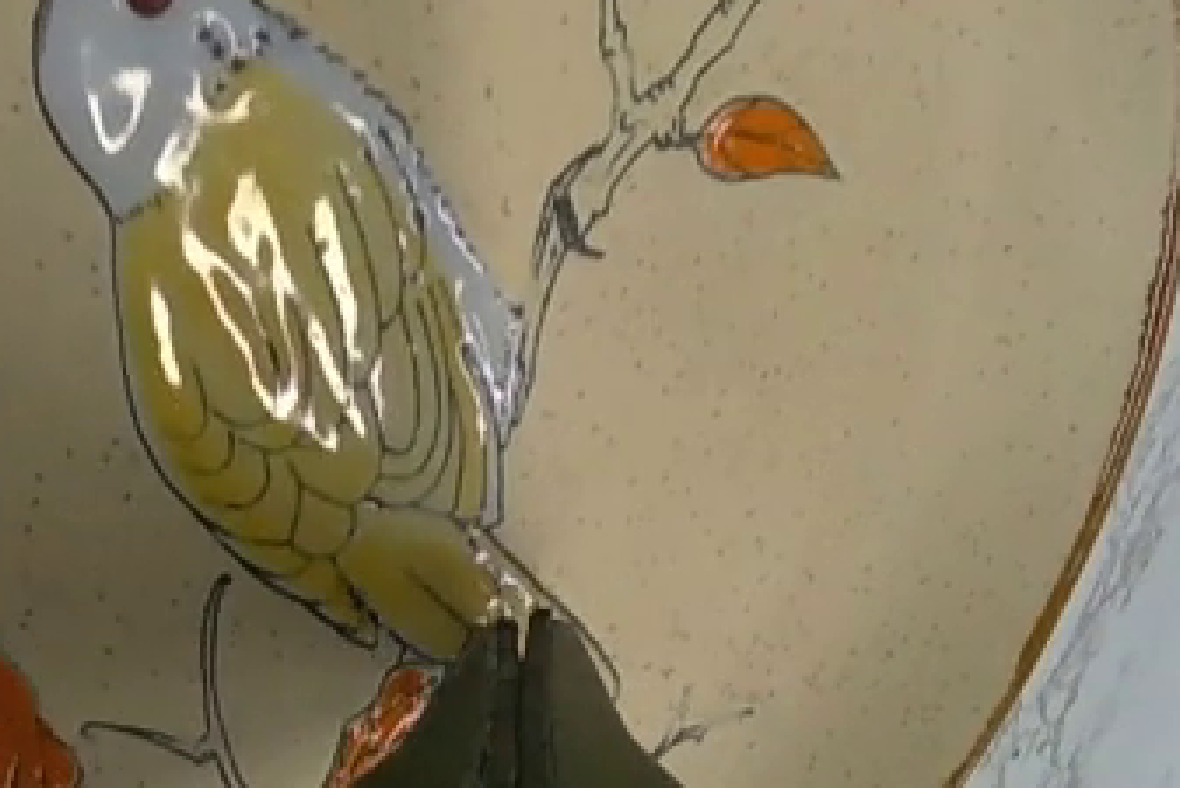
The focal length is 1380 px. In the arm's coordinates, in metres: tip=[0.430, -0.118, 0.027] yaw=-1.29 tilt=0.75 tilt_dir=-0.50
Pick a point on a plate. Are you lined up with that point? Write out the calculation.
Plate: at (131, 176)
Where the gripper would land, going straight down: (486, 625)
Error right in the picture ≈ -0.036 m
Error up in the picture ≈ 0.054 m
Picture right, in the arm's axes = (cos(yaw), sin(yaw)) = (cos(-1.29), sin(-1.29)) = (0.277, -0.961)
Picture up, in the arm's axes = (-sin(yaw), cos(yaw)) = (0.961, 0.277)
Move = error right × picture right + error up × picture up = -0.036 × (0.277, -0.961) + 0.054 × (0.961, 0.277) = (0.042, 0.050) m
New position = tip + move = (0.430, -0.118) + (0.042, 0.050) = (0.472, -0.068) m
Length of the move = √(0.042² + 0.050²) = 0.065 m
Lined up (within 0.02 m)? 0.065 ≥ 0.02, so no
